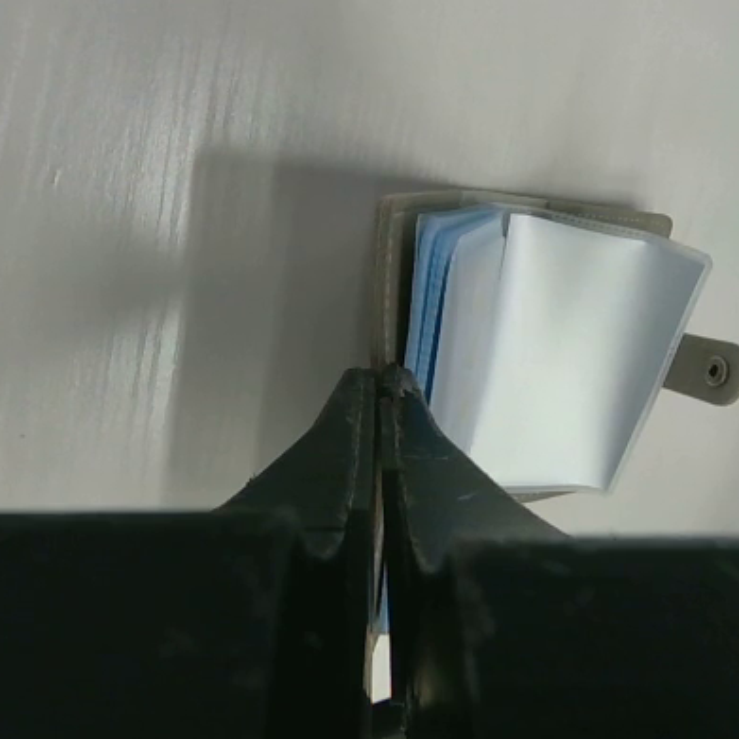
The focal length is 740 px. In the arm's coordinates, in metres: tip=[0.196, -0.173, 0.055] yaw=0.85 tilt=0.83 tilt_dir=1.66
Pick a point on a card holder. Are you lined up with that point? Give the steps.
Card holder: pixel (556, 339)
Where the gripper would land if lowered straight down: (278, 329)
Error right in the image ≈ 0.070 m
Error up in the image ≈ -0.010 m
Image right, in the arm's axes = (cos(yaw), sin(yaw)) = (cos(0.85), sin(0.85)) = (0.660, 0.751)
Image up, in the arm's axes = (-sin(yaw), cos(yaw)) = (-0.751, 0.660)
Move = error right × image right + error up × image up = 0.070 × (0.660, 0.751) + (-0.010) × (-0.751, 0.660) = (0.054, 0.046) m
New position = tip + move = (0.196, -0.173) + (0.054, 0.046) = (0.250, -0.127) m
Distance to move = √(0.054² + 0.046²) = 0.071 m
Lined up (within 0.02 m)? 0.071 ≥ 0.02, so no
